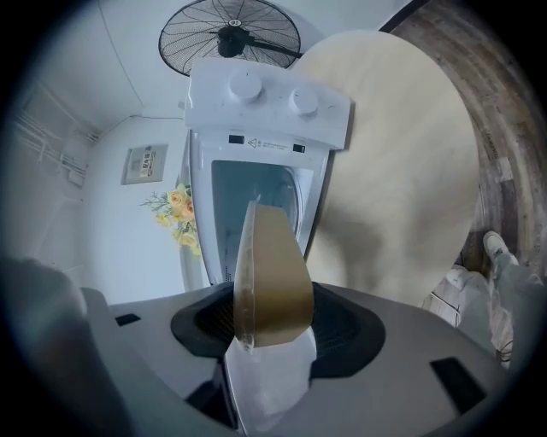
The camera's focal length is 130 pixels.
Relative to the camera, the point at (378, 287) sits at a depth of 15.1 cm.
Along the viewing axis, the point at (315, 212) lies beyond the point at (251, 156) by 11.5 cm.
The distance separating the point at (173, 232) and the point at (280, 325) is roughly 34.5 cm.
The depth at the point at (173, 232) is 28.2 cm.
Looking through the camera, the point at (249, 167) is about 39.6 cm away.
The straight-line distance between the point at (249, 167) and the point at (267, 134) is 24.2 cm.
The direct distance between the point at (378, 287) and the point at (315, 212) works out to 20.1 cm.
Of the point at (267, 134) and the point at (280, 325), the shallower in depth is the point at (280, 325).
